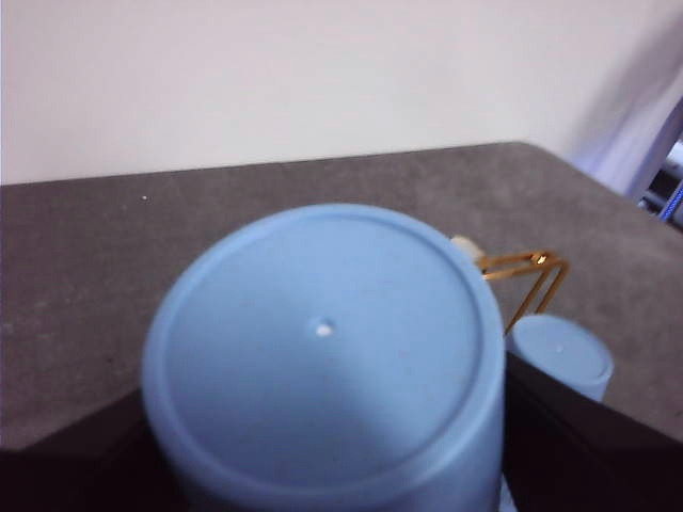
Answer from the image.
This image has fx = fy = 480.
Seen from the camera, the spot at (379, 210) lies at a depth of 3.8 inches.
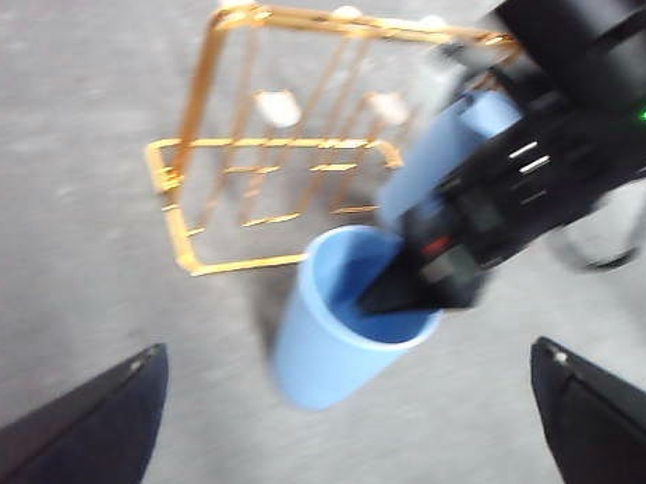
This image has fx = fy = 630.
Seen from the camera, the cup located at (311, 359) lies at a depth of 14.1 inches.
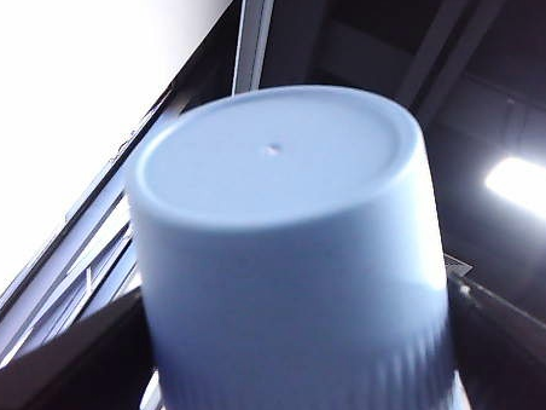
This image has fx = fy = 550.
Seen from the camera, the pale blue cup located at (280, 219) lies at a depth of 3.5 inches.
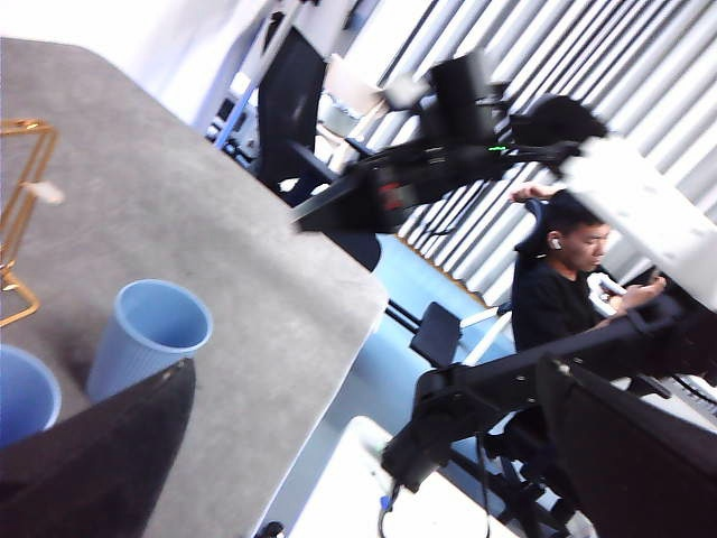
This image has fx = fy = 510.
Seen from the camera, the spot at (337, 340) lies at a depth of 30.6 inches.
